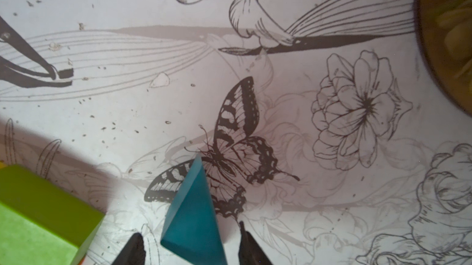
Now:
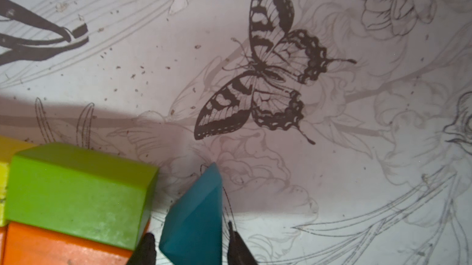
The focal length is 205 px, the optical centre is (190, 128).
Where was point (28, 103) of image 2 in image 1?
[0, 120]
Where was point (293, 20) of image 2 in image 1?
[256, 127]
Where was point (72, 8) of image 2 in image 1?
[64, 52]
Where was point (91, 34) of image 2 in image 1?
[75, 79]
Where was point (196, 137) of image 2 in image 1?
[146, 199]
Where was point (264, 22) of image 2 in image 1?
[231, 120]
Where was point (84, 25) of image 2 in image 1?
[71, 69]
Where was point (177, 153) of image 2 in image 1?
[125, 207]
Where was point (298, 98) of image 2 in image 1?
[242, 194]
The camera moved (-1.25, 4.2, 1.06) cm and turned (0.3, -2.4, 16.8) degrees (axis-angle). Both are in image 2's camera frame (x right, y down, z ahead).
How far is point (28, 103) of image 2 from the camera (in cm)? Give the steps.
Same point in image 1: (0, 120)
Lens distortion: small
Without the rotation = (0, 120) rotated by (-0.3, 2.4, -16.8) degrees = (21, 173)
Disparity in y = 173 - 103 = 70 px
Pixels from centre = 173 - 128 = 45 px
Depth = (focal length * move down - pixels from centre * move ahead) / disparity = (205 * 4.2 - 45 * 1.06) / 70 = (861 - 47.7) / 70 = 813.3 / 70 = 11.6 cm
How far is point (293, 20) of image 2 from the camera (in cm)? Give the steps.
Same point in image 1: (256, 127)
Lens distortion: small, but non-square pixels can throw off triangulation
Depth by eye ≈ 10.9 cm
